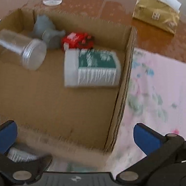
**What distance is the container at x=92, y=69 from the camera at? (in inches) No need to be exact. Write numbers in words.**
ten inches

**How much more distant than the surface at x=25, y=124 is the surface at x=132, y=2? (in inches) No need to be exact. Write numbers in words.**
twelve inches

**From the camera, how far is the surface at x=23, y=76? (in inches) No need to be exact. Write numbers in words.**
eleven inches

